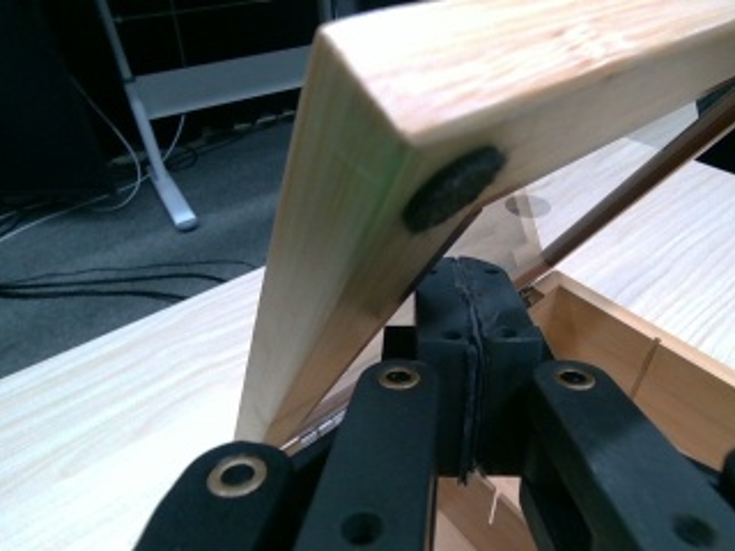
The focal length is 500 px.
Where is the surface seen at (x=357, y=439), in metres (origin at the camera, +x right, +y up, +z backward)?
(-0.001, -0.020, -0.061)

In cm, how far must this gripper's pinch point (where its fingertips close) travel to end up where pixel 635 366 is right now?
23.2

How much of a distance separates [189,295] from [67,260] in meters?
0.457

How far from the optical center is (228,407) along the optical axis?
35.3 cm

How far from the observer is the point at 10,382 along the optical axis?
386 millimetres

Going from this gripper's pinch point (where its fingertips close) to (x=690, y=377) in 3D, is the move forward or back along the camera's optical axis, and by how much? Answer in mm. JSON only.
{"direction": "forward", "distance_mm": 149}

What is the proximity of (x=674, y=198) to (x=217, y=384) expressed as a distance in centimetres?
50.2

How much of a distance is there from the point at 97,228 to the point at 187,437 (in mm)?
1618

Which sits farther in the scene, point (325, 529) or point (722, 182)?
point (722, 182)

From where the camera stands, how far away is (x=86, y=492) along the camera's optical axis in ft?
1.022

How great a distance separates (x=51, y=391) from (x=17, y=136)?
1.677 meters

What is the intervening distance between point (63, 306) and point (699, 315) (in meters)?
1.515

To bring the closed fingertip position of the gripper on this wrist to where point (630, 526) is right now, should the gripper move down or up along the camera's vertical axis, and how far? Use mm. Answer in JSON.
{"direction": "down", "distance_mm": 17}

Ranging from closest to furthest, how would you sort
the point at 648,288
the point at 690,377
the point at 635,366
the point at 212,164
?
the point at 690,377
the point at 635,366
the point at 648,288
the point at 212,164

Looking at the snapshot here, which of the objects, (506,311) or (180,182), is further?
(180,182)

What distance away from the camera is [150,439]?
1.107 feet

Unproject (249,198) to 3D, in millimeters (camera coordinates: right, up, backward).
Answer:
(-419, 276, -1836)

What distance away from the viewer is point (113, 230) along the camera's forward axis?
1721 millimetres

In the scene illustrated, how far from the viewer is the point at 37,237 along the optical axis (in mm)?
1713

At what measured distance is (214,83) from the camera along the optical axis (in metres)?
1.825

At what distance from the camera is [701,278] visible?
42.0cm

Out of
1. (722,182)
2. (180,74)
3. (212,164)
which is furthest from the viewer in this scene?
(212,164)

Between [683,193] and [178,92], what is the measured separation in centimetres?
169.6

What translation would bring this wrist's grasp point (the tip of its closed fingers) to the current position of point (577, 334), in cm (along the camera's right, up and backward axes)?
(11.7, -3.1, -20.3)

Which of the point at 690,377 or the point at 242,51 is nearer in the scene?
the point at 690,377

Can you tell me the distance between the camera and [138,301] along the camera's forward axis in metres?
1.426

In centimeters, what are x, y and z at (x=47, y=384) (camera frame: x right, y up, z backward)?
(-23.1, -7.9, -38.2)
